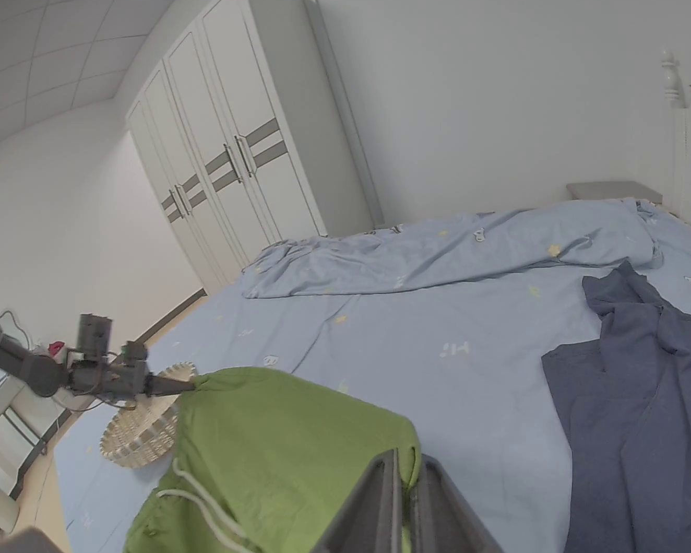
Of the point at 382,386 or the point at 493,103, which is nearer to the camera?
the point at 382,386

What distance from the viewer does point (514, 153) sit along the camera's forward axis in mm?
1206

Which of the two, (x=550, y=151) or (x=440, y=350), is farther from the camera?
(x=550, y=151)

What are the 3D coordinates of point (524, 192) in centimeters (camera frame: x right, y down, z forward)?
(95.0, -49.3, 126.8)

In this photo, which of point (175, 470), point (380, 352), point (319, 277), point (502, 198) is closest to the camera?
point (175, 470)

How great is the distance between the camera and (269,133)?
4.302ft

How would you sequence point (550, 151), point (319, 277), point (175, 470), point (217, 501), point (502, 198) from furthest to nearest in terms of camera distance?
point (502, 198) > point (550, 151) > point (319, 277) > point (175, 470) > point (217, 501)

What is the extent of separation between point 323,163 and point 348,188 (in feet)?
0.77

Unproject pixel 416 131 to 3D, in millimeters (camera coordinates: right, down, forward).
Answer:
(369, -832, 1437)

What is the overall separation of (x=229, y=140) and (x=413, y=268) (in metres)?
1.36

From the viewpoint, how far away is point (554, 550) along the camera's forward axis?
0.11 metres

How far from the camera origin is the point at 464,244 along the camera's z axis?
0.65m

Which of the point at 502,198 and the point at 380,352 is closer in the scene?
the point at 380,352

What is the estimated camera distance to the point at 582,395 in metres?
0.23

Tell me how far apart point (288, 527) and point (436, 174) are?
1.65 m

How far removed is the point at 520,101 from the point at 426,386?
1.48 meters

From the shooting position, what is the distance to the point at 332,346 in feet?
1.81

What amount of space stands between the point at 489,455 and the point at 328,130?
1647mm

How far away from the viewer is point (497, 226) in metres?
0.65

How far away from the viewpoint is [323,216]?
4.659 feet

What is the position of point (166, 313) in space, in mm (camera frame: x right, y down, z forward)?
(-2295, 387, 3197)

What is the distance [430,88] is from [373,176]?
2.040ft

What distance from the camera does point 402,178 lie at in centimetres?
161.6
